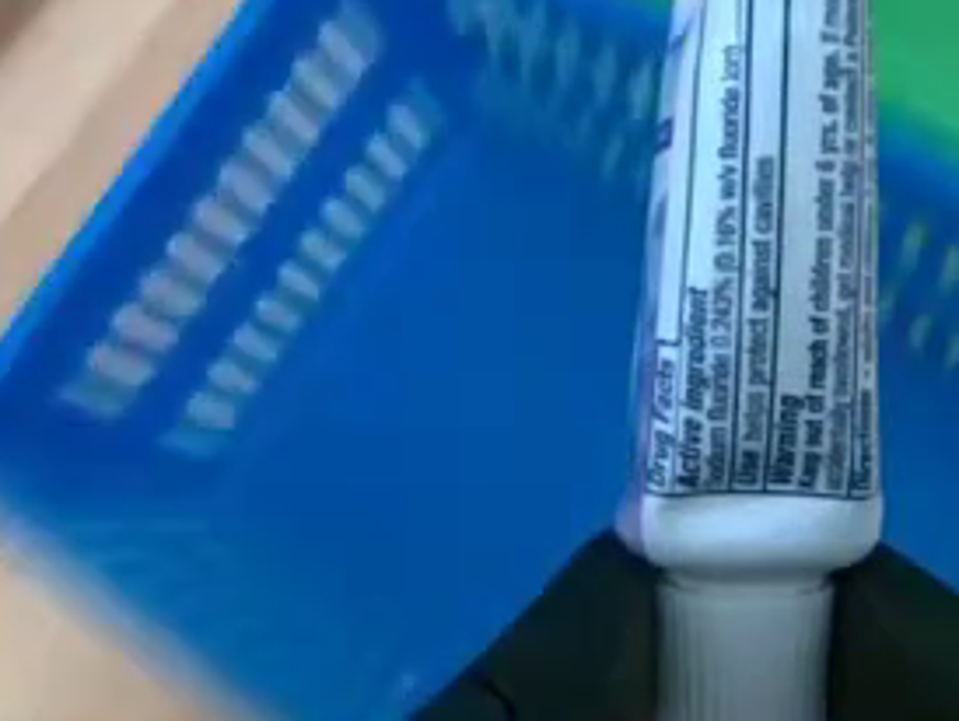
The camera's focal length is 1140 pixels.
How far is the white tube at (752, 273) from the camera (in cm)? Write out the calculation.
Actual size ~ 1.8 cm
Opposite edges: (649, 273), (873, 273)
Size in pixels = 873 - 649 = 224 px
Distance from the camera = focal length * actual size / size in pixels = 1140 * 1.8 / 224 = 9.2 cm
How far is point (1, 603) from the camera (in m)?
0.205
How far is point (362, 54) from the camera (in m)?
0.185
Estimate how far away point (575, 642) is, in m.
0.081
